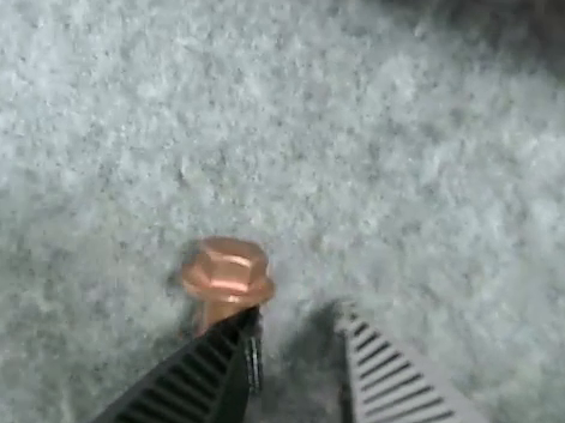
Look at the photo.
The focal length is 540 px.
depth to the copper bolt	10.6 cm
the copper bolt grip opening	1.8 cm
